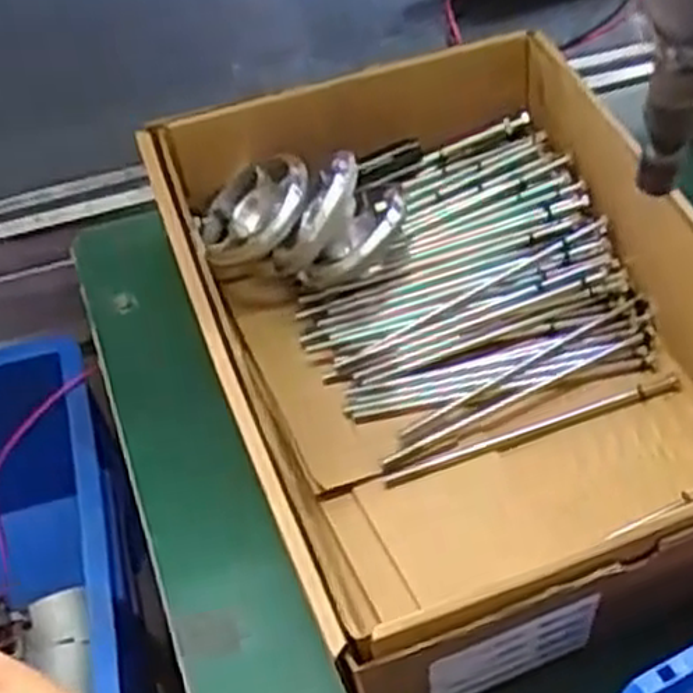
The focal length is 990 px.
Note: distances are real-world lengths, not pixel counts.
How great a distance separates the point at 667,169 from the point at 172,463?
0.468 meters

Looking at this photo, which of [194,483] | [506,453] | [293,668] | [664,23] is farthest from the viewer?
[194,483]

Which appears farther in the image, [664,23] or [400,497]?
[400,497]

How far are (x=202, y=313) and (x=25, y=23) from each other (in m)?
0.541

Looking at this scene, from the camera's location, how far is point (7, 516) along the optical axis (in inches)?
35.05

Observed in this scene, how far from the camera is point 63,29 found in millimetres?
938

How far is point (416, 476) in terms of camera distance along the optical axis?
530 millimetres

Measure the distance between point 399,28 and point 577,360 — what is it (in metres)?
0.406

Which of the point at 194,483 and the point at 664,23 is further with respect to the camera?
the point at 194,483

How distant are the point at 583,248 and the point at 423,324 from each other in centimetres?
11.1

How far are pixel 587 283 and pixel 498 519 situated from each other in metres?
0.165

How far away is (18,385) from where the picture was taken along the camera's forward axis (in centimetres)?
80.1

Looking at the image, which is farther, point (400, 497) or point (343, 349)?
point (343, 349)

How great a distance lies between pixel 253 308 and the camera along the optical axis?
62.9 cm

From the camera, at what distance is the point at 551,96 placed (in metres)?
0.658

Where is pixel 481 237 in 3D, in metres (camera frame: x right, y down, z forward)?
(0.084, -0.066, 0.616)

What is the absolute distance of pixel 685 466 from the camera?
52.2 centimetres

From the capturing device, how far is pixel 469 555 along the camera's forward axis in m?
0.514

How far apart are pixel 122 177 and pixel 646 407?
41.0 cm

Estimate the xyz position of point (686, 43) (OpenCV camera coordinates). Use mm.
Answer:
(96, -85, 280)

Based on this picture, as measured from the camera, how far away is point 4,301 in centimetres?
75.3

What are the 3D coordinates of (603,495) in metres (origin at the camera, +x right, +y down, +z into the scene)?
(0.139, 0.080, 0.518)

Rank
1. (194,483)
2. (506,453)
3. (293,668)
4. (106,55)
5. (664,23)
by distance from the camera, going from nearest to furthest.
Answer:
(664,23)
(293,668)
(506,453)
(194,483)
(106,55)
